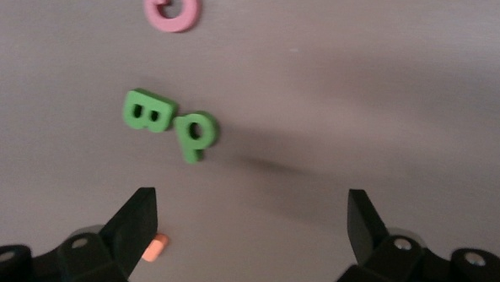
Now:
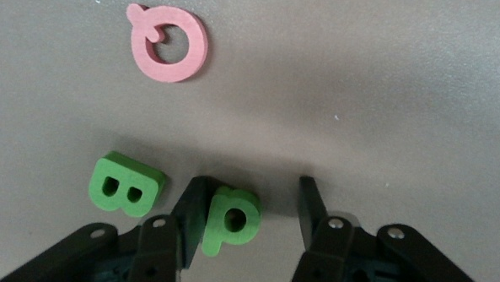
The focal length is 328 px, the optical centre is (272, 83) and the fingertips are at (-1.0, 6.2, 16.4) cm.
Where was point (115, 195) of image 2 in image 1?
[141, 117]
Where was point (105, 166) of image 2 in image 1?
[133, 96]
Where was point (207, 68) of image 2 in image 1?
[200, 20]
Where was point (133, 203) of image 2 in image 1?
[154, 121]
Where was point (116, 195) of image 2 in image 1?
[142, 117]
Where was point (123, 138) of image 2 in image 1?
[144, 77]
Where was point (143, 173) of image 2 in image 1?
[160, 100]
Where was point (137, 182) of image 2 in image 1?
[156, 107]
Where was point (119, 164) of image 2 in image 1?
[142, 94]
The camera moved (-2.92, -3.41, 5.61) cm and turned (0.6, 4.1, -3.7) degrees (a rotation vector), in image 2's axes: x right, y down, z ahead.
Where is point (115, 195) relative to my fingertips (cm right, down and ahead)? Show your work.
In image 1: (141, 117)
Lens distortion: small
Without the rotation = (141, 117) rotated by (-0.6, -4.1, 3.7) degrees = (111, 112)
Parallax in y = 112 − 195 = -83 px
Pixels from centre = 112 − 83 = 29 px
Depth = (focal length × move down − pixels from centre × move ahead) ÷ parallax = (328 × (-3.41) − 29 × 5.61) ÷ (-83) = (-1118.48 − 162.69) ÷ (-83) = -1281.17 ÷ (-83) = 15.4 cm
Right of the camera = (x − centre x) × depth ÷ focal length = (115 − 272) × 15.4 ÷ 328 = -7.4 cm
Down from the camera = (y − centre y) × depth ÷ focal length = (195 − 83) × 15.4 ÷ 328 = 5.3 cm
From the fingertips = (right, down, depth) − fingertips = (-7.4, 5.3, 15.4) − (-1.0, 6.2, 16.4) = (-6.4, -0.9, -1.0) cm
If I closed now, would that point be between the fingertips? no
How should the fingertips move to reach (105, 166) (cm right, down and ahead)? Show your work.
In image 1: (133, 96)
Lens distortion: small
Without the rotation = (133, 96) rotated by (-0.6, -4.1, 3.7) degrees = (104, 90)
Parallax in y = 90 − 166 = -76 px
Pixels from centre = 90 − 83 = 7 px
Depth = (focal length × move down − pixels from centre × move ahead) ÷ parallax = (328 × (-3.41) − 7 × 5.61) ÷ (-76) = (-1118.48 − 39.27) ÷ (-76) = -1157.75 ÷ (-76) = 15.2 cm
Right of the camera = (x − centre x) × depth ÷ focal length = (105 − 272) × 15.2 ÷ 328 = -7.7 cm
Down from the camera = (y − centre y) × depth ÷ focal length = (166 − 83) × 15.2 ÷ 328 = 3.8 cm
From the fingertips = (right, down, depth) − fingertips = (-7.7, 3.8, 15.2) − (-1.0, 6.2, 16.4) = (-6.7, -2.4, -1.2) cm
If I closed now, would that point be between the fingertips? no
